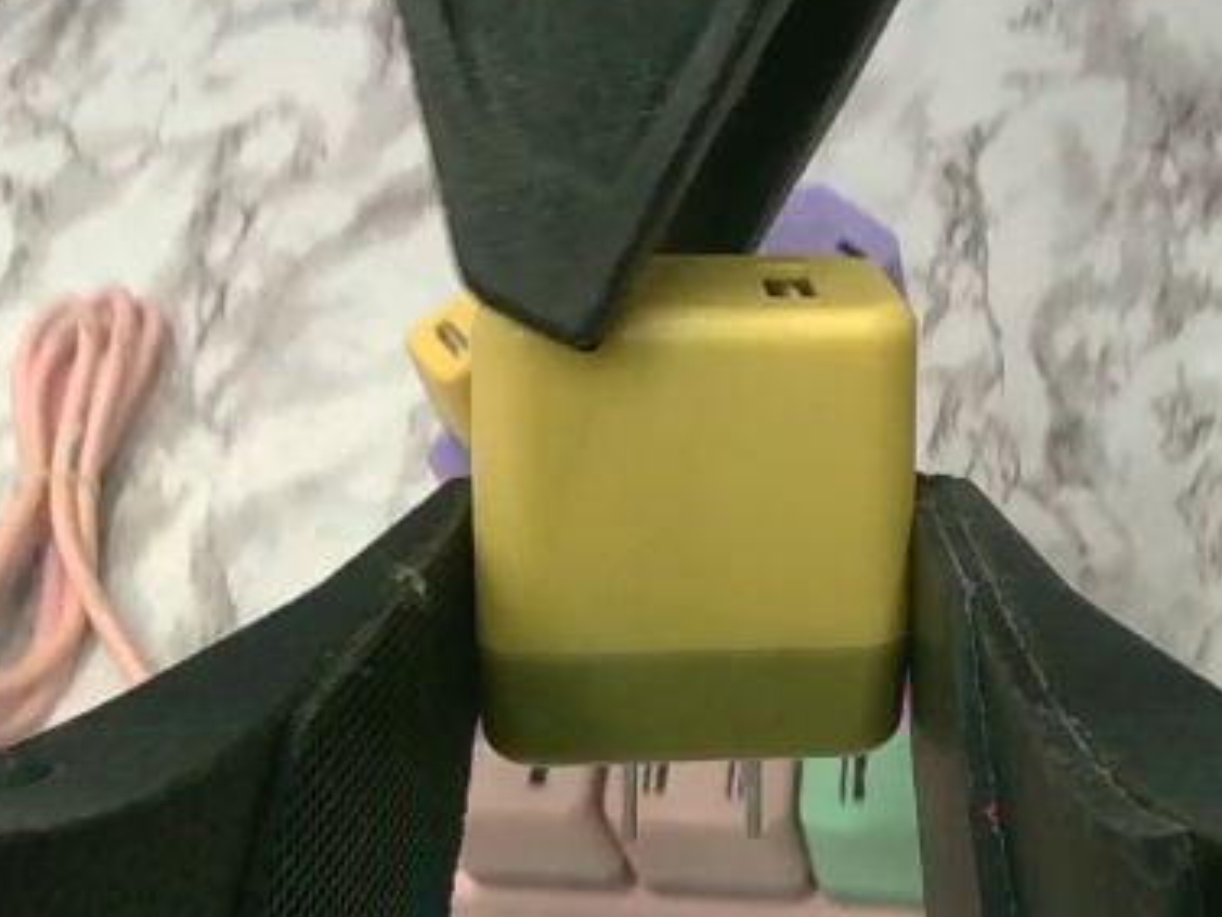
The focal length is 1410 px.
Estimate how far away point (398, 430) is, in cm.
47.0
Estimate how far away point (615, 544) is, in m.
0.123
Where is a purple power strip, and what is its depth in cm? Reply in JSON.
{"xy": [830, 222], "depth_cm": 45.8}
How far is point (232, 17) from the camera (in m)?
0.651
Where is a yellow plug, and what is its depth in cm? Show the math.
Position in the image: (684, 450)
Edge pixels: (690, 258), (690, 759)
Size in pixels = 759 - 258 = 501 px
Physical size ≈ 4.6 cm
Depth = focal length × physical size / size in pixels = 1410 × 4.6 / 501 = 12.9 cm
